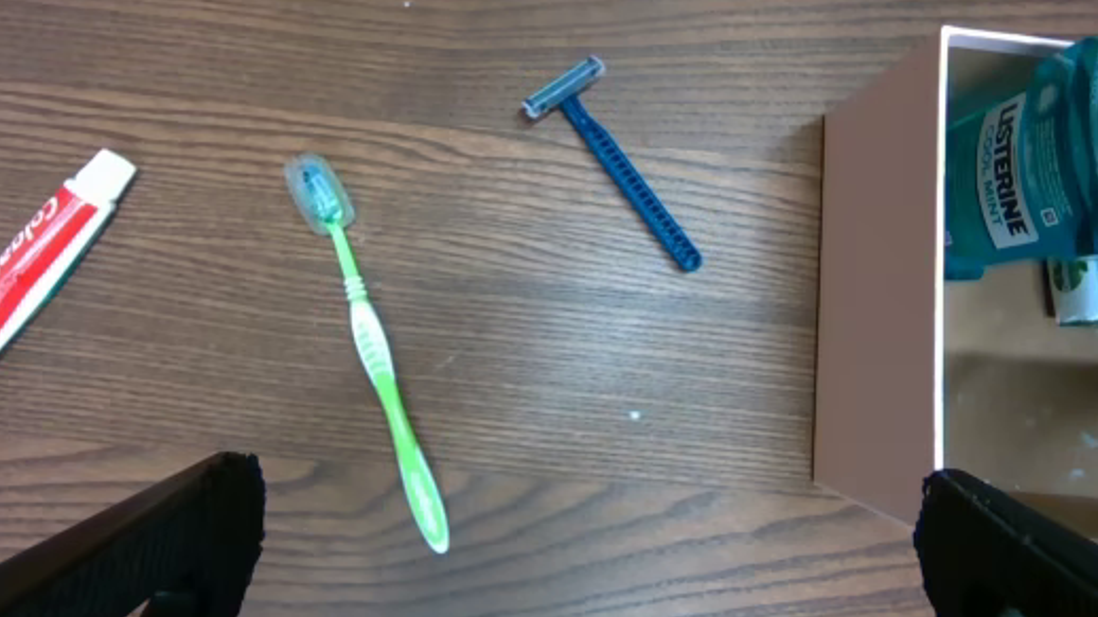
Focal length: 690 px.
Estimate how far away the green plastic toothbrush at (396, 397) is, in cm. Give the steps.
Physical size ≈ 18.0 cm
Endpoints: (305, 155), (448, 534)
Apparent size = √((448 − 305)² + (534 − 155)²) = 405 px
Distance = focal length × physical size ÷ apparent size = 690 × 18.0 ÷ 405 = 30.7 cm
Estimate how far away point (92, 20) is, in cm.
32.7
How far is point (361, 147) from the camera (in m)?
0.331
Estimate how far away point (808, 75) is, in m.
0.359
